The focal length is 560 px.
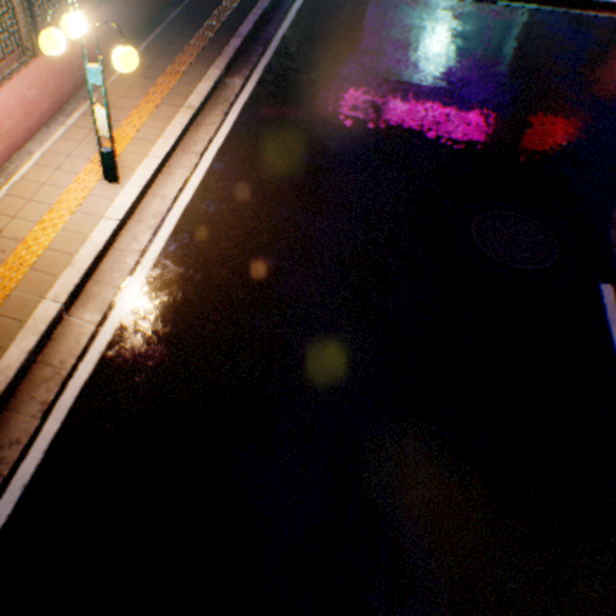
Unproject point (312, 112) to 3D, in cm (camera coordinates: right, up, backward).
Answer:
(6, 325, -890)

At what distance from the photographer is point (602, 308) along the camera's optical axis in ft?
22.6

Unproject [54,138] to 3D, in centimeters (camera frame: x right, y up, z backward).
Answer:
(-371, 248, -742)

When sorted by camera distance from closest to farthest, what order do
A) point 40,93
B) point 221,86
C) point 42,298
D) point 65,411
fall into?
point 65,411 < point 42,298 < point 40,93 < point 221,86

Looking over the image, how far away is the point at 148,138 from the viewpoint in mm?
7647

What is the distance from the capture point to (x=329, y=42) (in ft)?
34.8

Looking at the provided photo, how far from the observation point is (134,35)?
950 centimetres

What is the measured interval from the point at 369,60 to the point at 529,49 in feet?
10.8

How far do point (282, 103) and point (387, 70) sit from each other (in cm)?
235

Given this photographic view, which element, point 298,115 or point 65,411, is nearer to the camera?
point 65,411

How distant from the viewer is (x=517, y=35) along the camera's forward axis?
37.7ft

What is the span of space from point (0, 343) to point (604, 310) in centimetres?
648

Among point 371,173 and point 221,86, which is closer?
point 371,173

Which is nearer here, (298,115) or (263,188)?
(263,188)

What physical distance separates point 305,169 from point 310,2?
20.7 ft

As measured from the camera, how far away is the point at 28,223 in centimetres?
630

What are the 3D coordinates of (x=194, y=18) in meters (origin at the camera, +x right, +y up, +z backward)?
(-2.31, 5.93, -10.38)

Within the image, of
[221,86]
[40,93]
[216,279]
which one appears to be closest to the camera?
[216,279]

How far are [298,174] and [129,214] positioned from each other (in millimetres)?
2482

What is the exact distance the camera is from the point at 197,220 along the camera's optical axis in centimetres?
700

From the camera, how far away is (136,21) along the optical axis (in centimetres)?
941

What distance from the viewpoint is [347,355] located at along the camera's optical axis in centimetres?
602

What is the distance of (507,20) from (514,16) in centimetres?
29
